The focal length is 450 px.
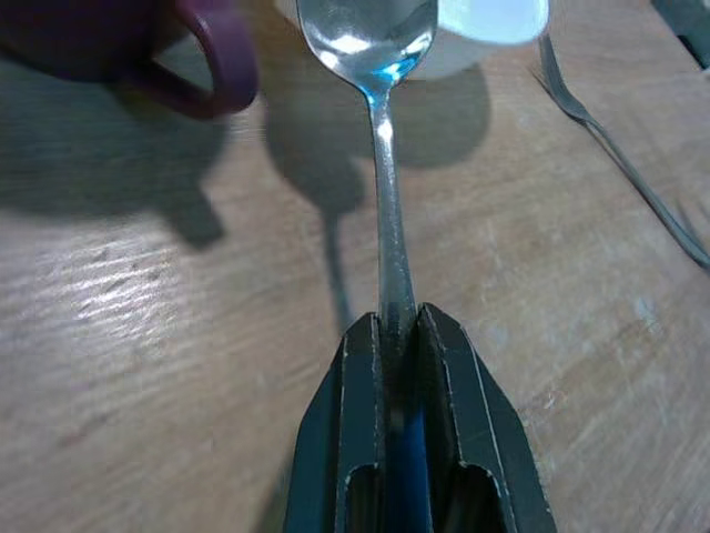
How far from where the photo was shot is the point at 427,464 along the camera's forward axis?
76 mm

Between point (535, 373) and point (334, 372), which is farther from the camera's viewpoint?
point (535, 373)

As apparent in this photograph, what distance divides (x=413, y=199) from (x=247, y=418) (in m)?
0.11

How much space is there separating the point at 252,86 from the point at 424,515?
0.11 meters

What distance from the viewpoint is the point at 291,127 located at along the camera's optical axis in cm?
17.4

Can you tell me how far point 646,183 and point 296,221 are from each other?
27.0cm

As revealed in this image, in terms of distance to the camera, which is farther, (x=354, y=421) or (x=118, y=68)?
(x=118, y=68)

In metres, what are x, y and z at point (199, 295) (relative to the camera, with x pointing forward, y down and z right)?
(0.134, 0.010, -0.048)

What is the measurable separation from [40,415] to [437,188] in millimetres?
166

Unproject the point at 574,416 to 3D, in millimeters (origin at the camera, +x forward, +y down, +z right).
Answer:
(192, 66, 92)

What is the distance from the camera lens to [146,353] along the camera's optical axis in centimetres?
12.3

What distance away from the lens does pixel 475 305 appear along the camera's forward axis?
0.620 feet

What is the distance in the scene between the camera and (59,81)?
0.445 ft

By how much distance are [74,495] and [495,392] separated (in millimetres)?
100

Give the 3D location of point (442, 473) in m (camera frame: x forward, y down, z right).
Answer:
(0.069, 0.033, 0.013)

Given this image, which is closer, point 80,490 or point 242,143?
point 80,490

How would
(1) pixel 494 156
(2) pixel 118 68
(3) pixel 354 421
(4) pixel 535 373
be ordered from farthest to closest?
(1) pixel 494 156 > (4) pixel 535 373 > (2) pixel 118 68 > (3) pixel 354 421

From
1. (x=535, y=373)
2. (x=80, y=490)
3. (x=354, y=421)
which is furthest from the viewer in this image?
(x=535, y=373)

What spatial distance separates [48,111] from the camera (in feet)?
0.43

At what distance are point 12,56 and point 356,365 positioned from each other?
0.446ft

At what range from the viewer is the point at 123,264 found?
0.420 ft

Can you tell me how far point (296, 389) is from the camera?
0.14 m

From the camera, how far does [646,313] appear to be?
0.25 meters
